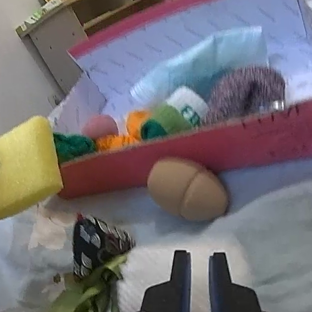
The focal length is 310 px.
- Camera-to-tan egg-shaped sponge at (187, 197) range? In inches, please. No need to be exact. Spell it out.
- eight inches
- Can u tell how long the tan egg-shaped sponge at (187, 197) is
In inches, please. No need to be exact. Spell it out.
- two inches
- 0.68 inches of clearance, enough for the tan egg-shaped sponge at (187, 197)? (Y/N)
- N
